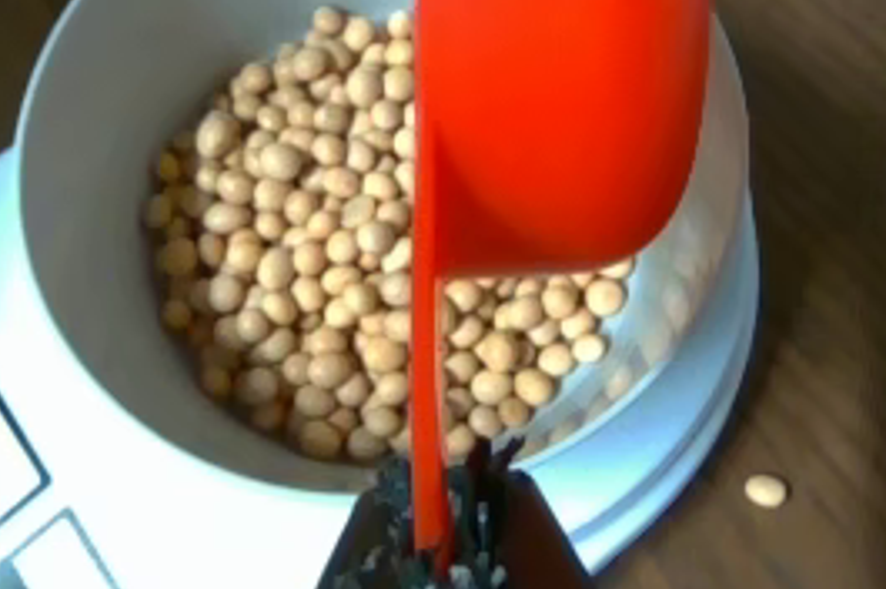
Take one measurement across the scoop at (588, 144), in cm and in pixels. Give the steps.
Actual span ≈ 2.7 cm
Endpoints: (420, 143), (695, 145)
Span in pixels = √((695 - 420)² + (145 - 143)²) = 275 px
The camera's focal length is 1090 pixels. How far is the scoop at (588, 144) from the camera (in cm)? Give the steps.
Depth = focal length × actual span / span in pixels = 1090 × 2.7 / 275 = 10.7 cm
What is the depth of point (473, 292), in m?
0.201
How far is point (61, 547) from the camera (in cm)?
21.4
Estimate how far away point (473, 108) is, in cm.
9.7
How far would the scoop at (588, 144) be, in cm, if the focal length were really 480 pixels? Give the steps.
Depth = focal length × actual span / span in pixels = 480 × 2.7 / 275 = 4.7 cm
